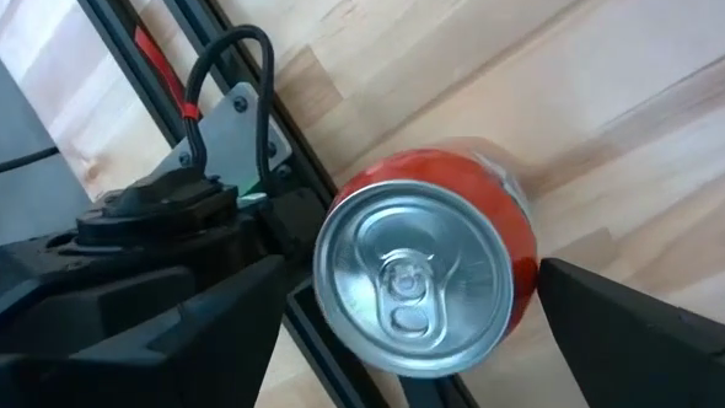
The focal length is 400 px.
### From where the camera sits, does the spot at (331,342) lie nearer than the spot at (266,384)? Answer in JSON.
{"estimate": true}

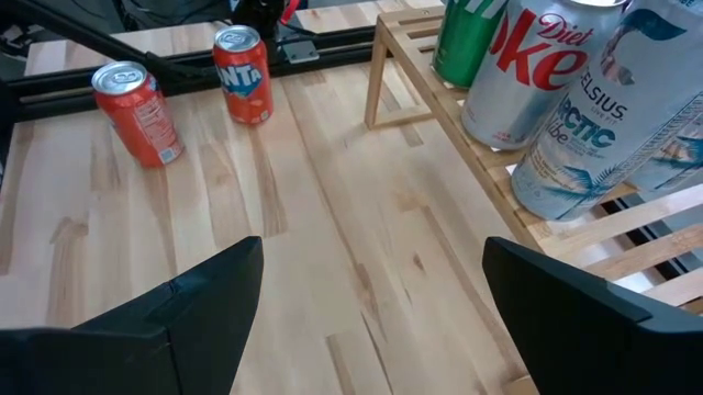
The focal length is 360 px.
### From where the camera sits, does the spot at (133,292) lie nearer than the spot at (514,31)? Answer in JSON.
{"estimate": false}

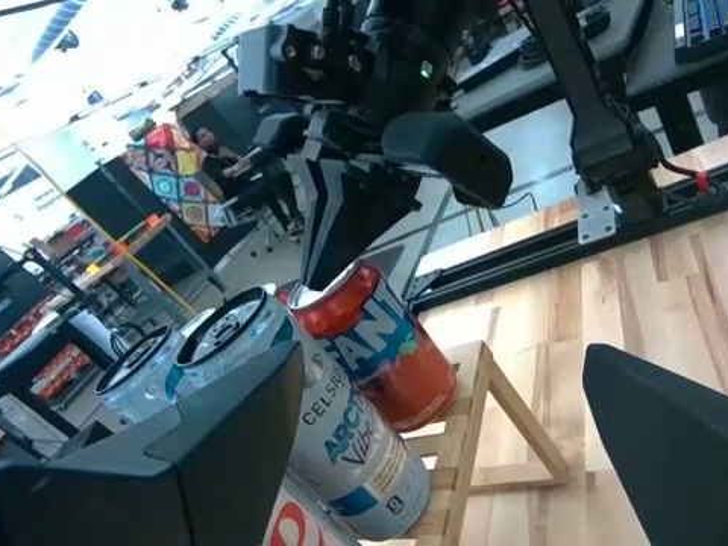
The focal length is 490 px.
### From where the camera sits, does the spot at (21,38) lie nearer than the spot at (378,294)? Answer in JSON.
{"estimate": false}

